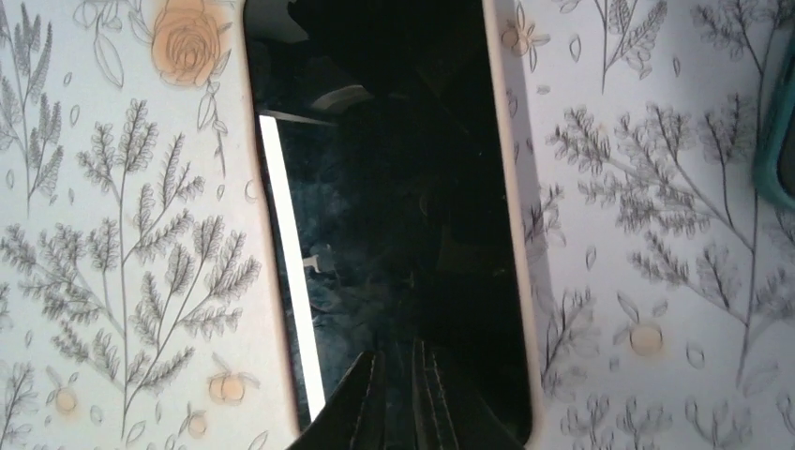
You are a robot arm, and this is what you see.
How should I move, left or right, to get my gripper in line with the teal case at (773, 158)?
right
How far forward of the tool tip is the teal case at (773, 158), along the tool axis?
approx. 3.1 cm
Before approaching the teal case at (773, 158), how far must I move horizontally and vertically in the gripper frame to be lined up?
9.3 cm right / 4.4 cm up
